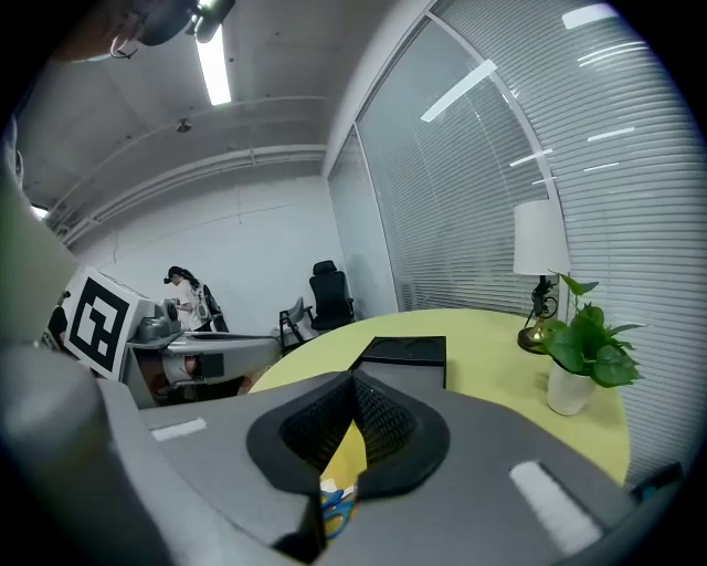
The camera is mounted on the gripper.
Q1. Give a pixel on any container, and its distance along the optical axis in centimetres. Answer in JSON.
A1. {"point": [405, 349], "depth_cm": 37.8}

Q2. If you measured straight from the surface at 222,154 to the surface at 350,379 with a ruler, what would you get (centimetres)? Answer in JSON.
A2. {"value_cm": 268.6}

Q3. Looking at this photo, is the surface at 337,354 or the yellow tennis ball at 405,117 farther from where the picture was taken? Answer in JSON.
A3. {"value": null}

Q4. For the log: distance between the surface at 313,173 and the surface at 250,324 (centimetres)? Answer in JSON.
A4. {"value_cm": 244.7}

